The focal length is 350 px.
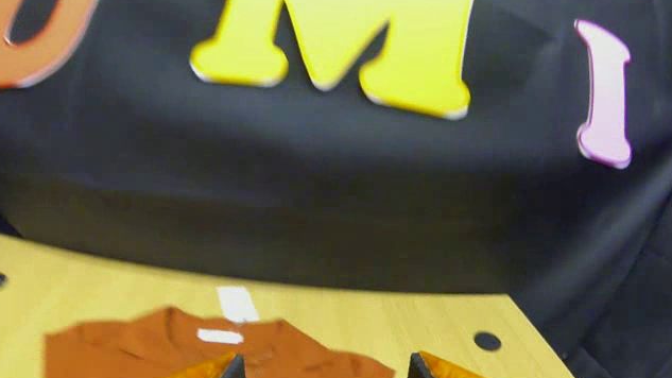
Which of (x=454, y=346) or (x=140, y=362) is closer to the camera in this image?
(x=140, y=362)

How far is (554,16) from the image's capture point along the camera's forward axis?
0.364 m

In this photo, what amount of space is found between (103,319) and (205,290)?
16.8 cm

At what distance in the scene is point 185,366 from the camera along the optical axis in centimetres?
31.2

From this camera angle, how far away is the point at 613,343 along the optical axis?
42.5 cm

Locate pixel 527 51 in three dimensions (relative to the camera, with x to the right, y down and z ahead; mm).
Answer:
(258, -221, 378)

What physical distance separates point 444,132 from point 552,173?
0.681 ft

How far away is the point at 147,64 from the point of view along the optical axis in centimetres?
32.7

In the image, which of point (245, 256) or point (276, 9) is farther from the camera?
point (245, 256)

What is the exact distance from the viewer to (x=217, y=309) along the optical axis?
0.436m

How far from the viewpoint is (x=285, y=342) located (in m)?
0.393

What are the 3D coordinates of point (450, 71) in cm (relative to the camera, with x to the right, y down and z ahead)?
(13.8, -16.4, 37.5)

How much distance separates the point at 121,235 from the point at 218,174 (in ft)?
0.676

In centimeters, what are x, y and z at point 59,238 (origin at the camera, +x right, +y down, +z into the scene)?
(-46.5, 7.9, 42.7)

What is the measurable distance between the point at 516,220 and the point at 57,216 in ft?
2.385

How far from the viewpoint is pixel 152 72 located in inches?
13.07

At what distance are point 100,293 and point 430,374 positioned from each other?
493 mm

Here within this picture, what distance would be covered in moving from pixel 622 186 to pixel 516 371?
434mm

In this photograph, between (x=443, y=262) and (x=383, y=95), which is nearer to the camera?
(x=383, y=95)

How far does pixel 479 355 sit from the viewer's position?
432mm

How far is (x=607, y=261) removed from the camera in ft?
1.823
